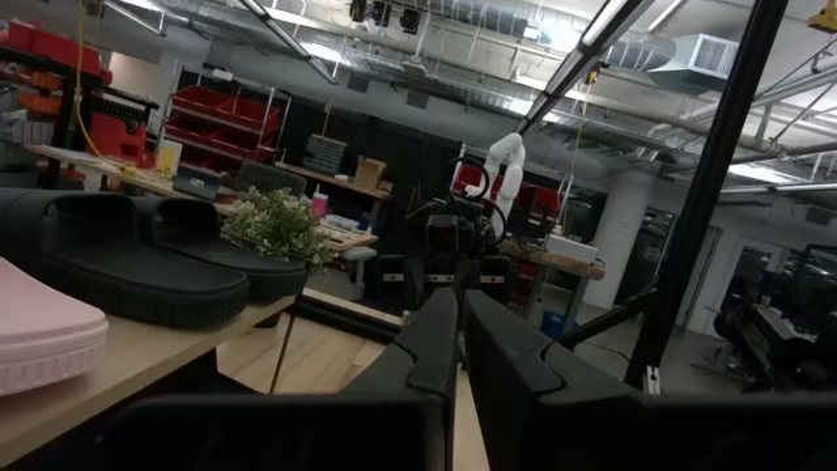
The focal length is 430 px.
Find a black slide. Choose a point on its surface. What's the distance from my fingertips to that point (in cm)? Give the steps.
Where the fingertips would meet: at (460, 313), depth ≈ 11.0 cm
Black slide: at (178, 220), depth ≈ 40.0 cm
Forward = object depth − fingertip depth = 40.0 − 11.0 = 29.0 cm
Right of the fingertips ≈ -24.1 cm
Down from the fingertips ≈ -3.7 cm
Distance = √(forward² + right² + down²) = √(29.0² + (-24.1)² + (-3.7)²) = 37.9 cm
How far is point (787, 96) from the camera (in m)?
3.209
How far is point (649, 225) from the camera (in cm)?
485.8
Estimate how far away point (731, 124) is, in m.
0.683
